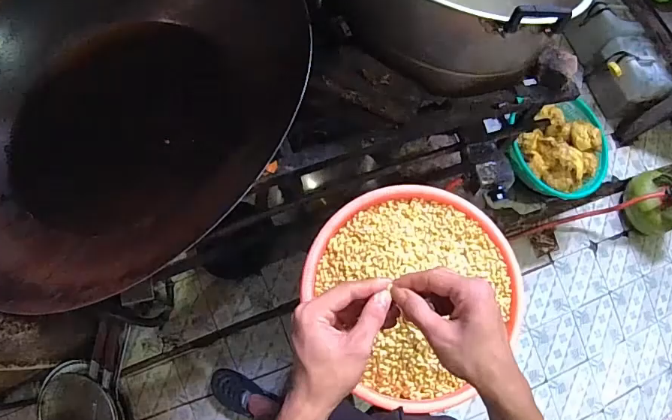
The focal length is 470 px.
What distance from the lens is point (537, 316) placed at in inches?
61.69

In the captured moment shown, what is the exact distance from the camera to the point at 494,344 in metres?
0.357

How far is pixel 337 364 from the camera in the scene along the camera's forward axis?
1.205 feet

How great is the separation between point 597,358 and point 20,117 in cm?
202.4

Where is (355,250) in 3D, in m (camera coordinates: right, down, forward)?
(0.031, 0.066, 0.761)

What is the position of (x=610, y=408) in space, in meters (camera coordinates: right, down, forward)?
(1.073, 0.705, 1.441)

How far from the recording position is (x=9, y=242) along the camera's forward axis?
80.8 cm

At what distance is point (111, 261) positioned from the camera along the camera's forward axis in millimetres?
743

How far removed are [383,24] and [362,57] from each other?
86 millimetres

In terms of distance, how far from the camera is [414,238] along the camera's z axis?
0.777 metres

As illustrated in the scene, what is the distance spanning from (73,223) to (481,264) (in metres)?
0.809

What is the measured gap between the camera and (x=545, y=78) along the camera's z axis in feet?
3.235

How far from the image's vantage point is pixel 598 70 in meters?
1.695

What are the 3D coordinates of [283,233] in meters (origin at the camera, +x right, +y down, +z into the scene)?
(-0.177, 0.079, 1.567)

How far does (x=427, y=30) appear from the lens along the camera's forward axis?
0.914 metres
